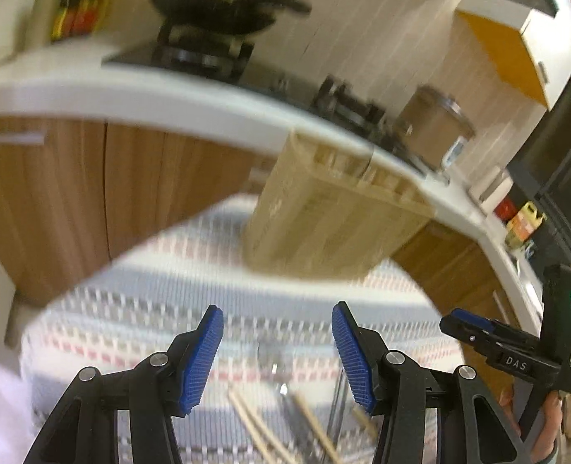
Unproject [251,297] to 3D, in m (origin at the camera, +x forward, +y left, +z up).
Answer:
(0.259, 0.035, -0.068)

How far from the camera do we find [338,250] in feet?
0.897

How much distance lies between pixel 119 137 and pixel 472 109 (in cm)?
148.8

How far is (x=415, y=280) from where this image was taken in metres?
0.878

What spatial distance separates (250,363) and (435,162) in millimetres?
843

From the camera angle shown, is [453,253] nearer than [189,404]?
No

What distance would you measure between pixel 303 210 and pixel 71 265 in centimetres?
56.3

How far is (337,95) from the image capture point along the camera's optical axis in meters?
0.607

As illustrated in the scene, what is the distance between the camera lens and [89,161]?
292mm

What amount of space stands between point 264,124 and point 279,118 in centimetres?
3.2

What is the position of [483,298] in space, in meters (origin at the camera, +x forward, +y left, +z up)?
(0.669, -0.695, -0.217)

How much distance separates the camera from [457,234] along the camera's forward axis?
68.7 centimetres

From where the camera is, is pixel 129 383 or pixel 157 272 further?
pixel 157 272

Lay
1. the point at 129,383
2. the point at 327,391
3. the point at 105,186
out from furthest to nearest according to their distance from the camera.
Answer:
the point at 105,186
the point at 327,391
the point at 129,383

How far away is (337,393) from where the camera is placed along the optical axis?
0.222 metres

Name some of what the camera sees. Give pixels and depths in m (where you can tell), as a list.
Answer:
- white kitchen counter [195,96]: 0.273 m
- steel pot [436,125]: 0.671 m
- black wok [229,5]
- wooden utensil holder [332,212]: 0.224 m
- striped cloth [146,304]: 0.202 m

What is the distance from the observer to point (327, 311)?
0.290m

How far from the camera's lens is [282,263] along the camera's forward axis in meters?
0.275
